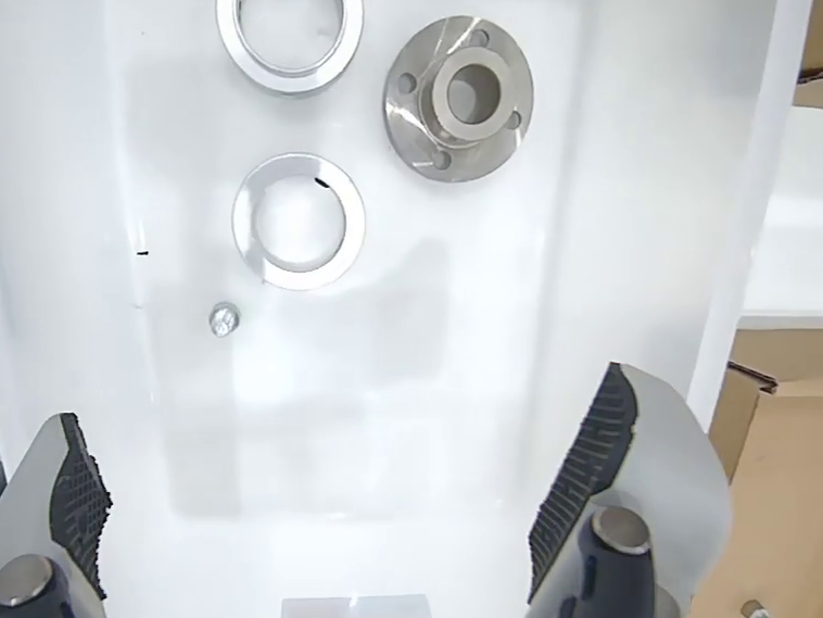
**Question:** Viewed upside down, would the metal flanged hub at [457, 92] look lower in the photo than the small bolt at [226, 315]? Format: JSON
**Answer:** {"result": "yes"}

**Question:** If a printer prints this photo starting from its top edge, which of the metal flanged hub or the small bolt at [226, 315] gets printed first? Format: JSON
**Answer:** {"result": "the metal flanged hub"}

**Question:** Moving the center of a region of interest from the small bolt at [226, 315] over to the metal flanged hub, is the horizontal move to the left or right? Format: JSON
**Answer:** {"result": "right"}

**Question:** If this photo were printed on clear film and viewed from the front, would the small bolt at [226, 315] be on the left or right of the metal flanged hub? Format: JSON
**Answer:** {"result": "left"}

